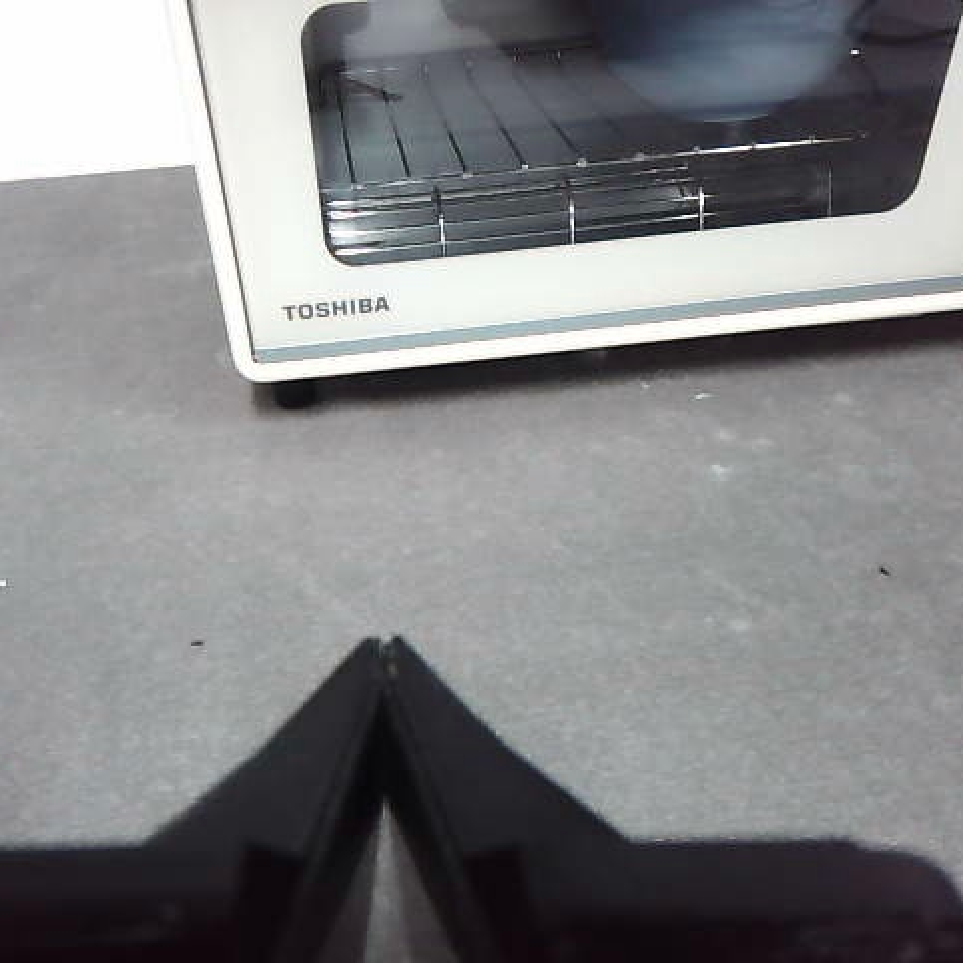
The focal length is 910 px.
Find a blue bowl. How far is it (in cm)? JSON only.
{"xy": [719, 53], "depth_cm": 31.1}
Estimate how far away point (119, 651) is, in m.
0.280
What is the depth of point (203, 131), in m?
0.301
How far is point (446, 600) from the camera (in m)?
0.287
